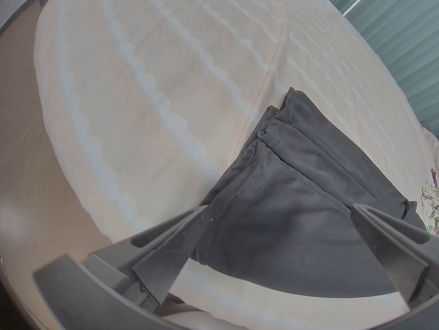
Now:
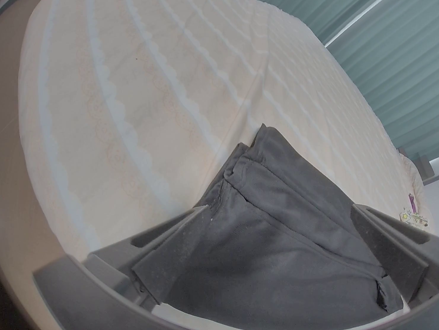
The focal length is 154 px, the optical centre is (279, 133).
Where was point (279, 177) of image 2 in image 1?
[309, 139]
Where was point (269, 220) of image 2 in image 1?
[302, 179]
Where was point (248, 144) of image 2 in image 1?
[278, 106]
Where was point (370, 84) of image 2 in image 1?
[392, 54]
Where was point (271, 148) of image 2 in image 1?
[300, 110]
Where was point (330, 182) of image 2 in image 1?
[357, 147]
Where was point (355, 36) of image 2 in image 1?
[374, 3]
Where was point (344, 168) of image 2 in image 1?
[370, 135]
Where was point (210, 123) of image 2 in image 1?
[239, 88]
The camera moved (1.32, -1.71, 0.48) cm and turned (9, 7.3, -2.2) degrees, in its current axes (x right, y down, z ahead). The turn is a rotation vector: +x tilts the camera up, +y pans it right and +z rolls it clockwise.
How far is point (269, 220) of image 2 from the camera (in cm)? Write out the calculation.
In image 1: (302, 179)
Lens distortion: too large to triangulate
Depth by eye ≈ 15.5 cm
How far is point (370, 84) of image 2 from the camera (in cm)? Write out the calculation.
In image 1: (392, 54)
Lens distortion: too large to triangulate
Depth by eye ≈ 137.0 cm
